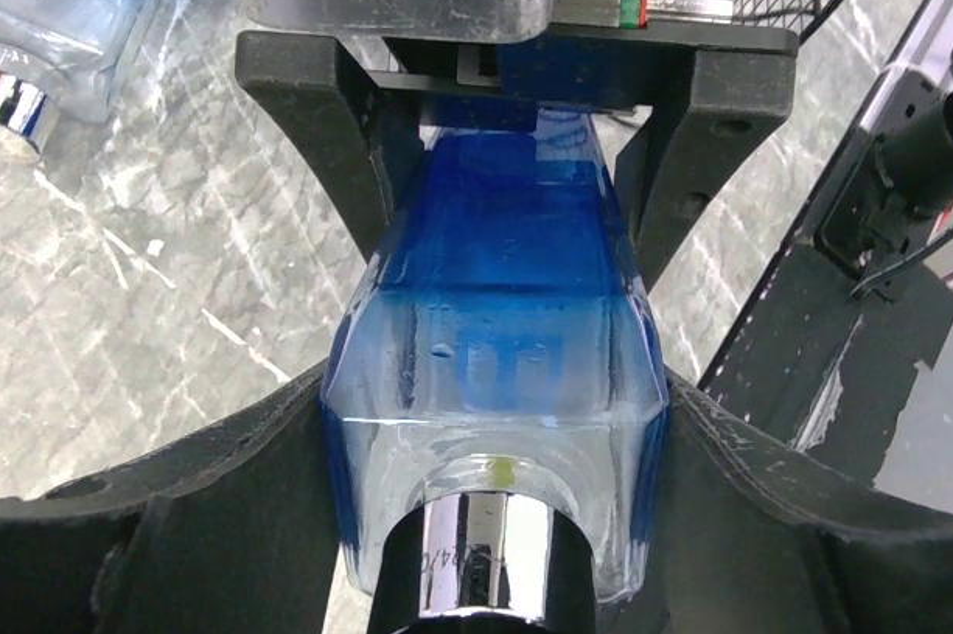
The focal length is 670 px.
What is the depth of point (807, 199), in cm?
44.7
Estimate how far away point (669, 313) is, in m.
0.384
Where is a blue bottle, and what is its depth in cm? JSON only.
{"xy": [493, 383], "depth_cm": 11.1}
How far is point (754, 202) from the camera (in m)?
0.431
